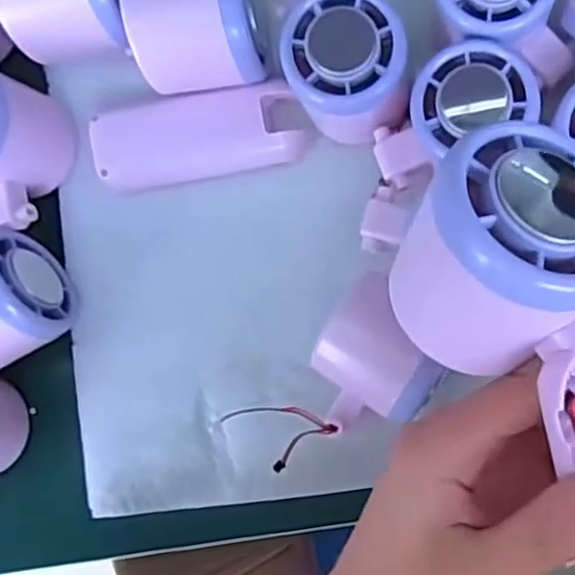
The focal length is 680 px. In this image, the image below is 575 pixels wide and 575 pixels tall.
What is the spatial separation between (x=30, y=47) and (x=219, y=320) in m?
0.158

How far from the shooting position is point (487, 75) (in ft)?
0.959

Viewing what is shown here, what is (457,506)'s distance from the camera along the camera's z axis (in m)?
0.200

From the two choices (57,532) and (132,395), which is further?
(57,532)

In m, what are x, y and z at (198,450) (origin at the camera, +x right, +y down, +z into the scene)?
(-0.043, 0.085, 0.359)

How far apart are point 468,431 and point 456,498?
2.1 centimetres

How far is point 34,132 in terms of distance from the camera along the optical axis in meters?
0.388

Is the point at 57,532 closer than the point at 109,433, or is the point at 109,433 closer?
the point at 109,433

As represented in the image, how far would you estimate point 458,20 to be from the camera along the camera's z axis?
1.005 feet

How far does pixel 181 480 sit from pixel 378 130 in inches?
7.97

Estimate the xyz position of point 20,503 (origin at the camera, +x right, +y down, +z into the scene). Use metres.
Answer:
(-0.147, 0.125, 0.413)

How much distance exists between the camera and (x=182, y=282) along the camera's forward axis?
1.208 feet

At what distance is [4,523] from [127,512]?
0.288ft

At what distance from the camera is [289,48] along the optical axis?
317 millimetres

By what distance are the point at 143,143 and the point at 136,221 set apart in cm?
3.8

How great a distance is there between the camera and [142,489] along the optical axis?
0.364m

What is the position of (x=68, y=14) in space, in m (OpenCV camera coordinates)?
(-0.102, -0.132, 0.377)

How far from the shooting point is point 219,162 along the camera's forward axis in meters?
0.367

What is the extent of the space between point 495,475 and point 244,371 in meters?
0.181

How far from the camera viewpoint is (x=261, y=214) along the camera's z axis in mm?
367
